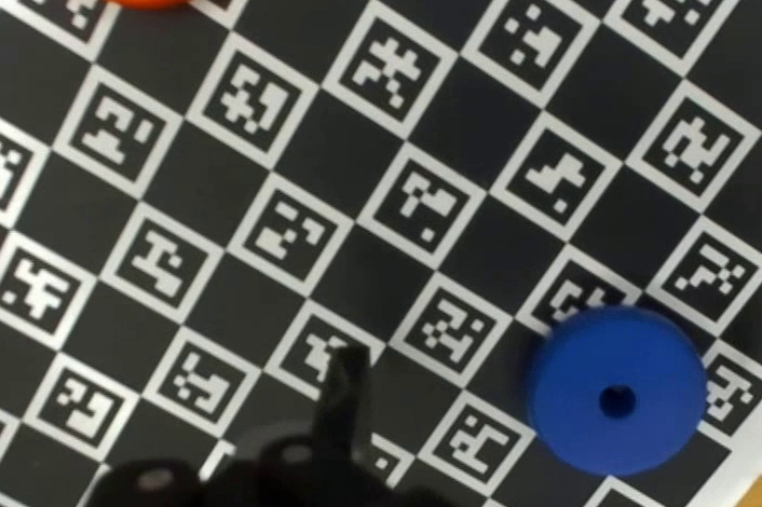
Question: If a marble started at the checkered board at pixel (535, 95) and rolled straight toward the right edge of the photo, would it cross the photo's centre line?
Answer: no

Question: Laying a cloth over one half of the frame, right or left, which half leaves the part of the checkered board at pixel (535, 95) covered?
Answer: right

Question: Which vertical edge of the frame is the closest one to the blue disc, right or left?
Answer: right

